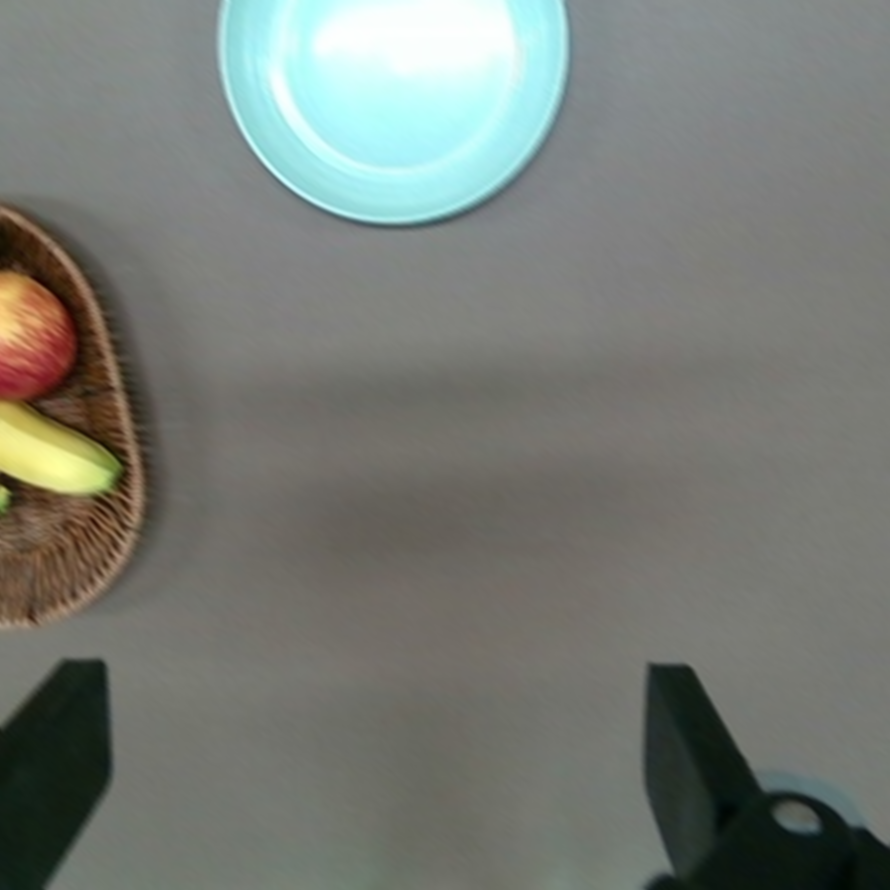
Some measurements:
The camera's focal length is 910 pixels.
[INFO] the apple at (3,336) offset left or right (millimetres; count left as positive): 237
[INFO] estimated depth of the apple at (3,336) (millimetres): 512
